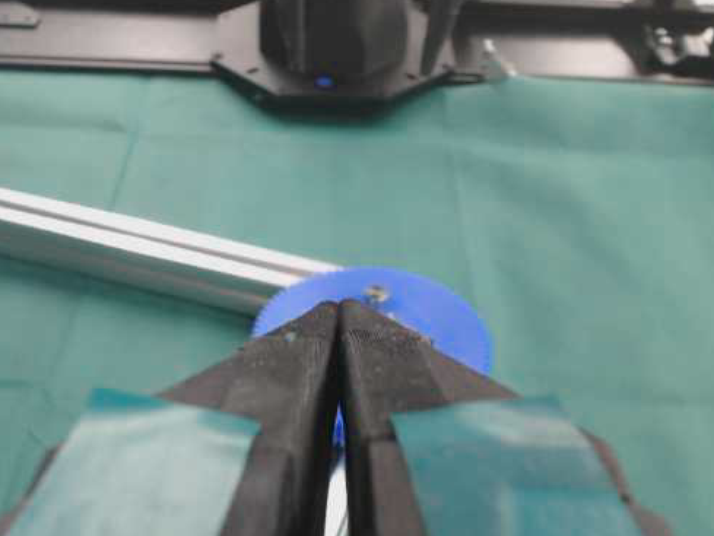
Input: Find the gear. Give the pixel, then the depth in inches. Answer 'absent' if you can't see it.
Output: (440, 317), 14in
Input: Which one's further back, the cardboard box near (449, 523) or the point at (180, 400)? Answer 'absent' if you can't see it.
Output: absent
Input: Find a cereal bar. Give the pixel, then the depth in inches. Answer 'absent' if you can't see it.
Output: absent
Input: What's the camera's distance to the point at (137, 386)? Roughly is fine.
Output: Roughly 18in.
Input: Give me the range from the camera to the frame bar near (120, 243). Roughly is fine. Answer 'absent' if you can't see it.
Output: Roughly 20in.
